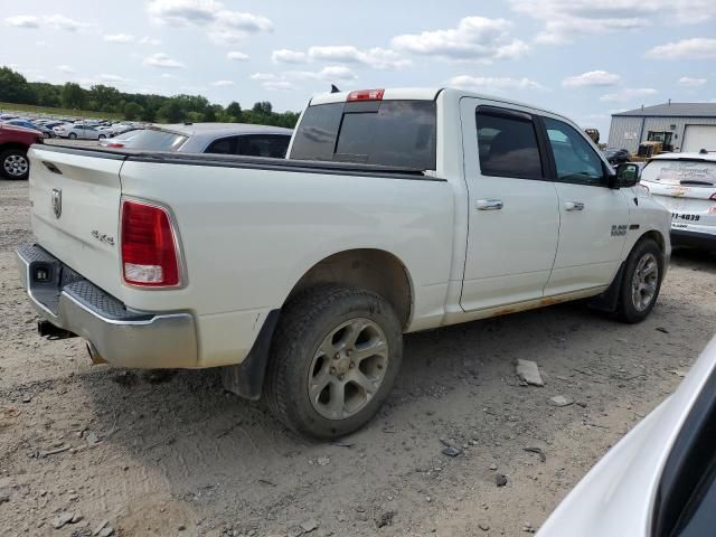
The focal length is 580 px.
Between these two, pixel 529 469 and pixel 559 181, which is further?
pixel 559 181

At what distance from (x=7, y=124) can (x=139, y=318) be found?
1300cm

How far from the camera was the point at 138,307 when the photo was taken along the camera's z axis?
2.44 metres

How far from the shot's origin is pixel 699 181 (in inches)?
319

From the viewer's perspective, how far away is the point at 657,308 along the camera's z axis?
20.1 feet

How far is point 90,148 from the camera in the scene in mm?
3068

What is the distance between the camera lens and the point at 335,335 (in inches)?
122

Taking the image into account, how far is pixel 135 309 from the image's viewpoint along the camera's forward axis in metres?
2.46

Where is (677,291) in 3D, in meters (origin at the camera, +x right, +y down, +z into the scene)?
(3.80, 0.27, 6.93)

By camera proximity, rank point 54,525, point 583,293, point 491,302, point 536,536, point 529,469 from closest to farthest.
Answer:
1. point 536,536
2. point 54,525
3. point 529,469
4. point 491,302
5. point 583,293

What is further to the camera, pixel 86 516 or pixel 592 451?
pixel 592 451

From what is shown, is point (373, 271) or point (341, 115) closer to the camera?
point (373, 271)

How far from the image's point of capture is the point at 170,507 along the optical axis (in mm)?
2586

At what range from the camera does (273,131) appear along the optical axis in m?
8.30

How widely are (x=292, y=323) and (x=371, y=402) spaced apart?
730mm

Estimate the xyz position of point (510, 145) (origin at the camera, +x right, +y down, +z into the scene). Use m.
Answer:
(1.06, -0.85, 4.03)

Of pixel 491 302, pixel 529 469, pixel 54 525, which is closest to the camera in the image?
pixel 54 525

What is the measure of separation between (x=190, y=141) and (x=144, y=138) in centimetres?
139

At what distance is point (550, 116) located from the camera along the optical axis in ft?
14.6

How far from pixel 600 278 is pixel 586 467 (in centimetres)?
227

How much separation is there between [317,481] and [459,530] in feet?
2.34

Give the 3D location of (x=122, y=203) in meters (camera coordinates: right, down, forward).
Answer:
(-0.98, -0.27, 2.42)

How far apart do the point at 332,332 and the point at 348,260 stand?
0.50m
